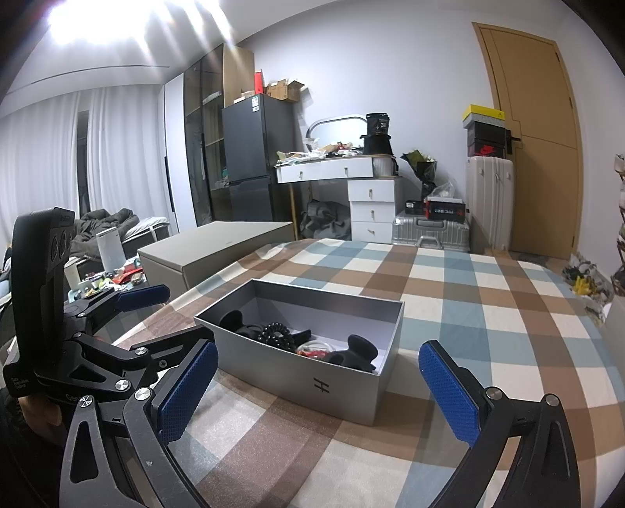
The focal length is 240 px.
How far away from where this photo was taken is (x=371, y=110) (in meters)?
1.714

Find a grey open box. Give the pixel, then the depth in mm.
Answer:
(313, 385), 167 mm

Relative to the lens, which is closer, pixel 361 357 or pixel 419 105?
pixel 361 357

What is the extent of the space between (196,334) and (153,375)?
3.9 centimetres

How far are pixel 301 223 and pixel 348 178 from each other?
66.9 cm

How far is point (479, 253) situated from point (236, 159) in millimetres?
2124

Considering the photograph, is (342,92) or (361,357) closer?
(361,357)

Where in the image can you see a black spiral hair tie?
[277,332]

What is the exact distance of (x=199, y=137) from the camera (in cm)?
217.8

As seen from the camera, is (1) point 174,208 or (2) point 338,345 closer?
(2) point 338,345

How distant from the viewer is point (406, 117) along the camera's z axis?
1600 millimetres

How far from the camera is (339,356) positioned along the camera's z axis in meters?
0.205

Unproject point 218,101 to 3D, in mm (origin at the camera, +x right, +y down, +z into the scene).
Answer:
(-1069, -1797, 1920)

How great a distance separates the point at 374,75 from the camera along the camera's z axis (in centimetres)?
155.7

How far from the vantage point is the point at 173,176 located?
2.520m

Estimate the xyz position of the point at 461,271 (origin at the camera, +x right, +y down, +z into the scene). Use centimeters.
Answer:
(27.3, 0.1, 40.8)

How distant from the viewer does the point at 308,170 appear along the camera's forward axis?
174.2cm

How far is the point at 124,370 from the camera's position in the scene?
8.7cm

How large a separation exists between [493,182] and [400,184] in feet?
2.368
